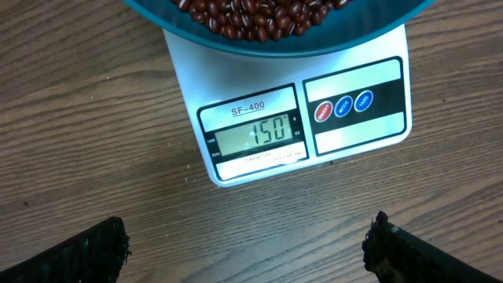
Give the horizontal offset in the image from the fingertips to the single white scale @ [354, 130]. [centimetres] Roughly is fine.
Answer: 7cm to the right.
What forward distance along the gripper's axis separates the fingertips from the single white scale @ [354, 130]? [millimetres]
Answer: 98mm.
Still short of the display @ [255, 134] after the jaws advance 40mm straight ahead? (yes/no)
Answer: Yes.
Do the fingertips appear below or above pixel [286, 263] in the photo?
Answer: Above.
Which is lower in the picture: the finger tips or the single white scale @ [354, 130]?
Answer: The finger tips.
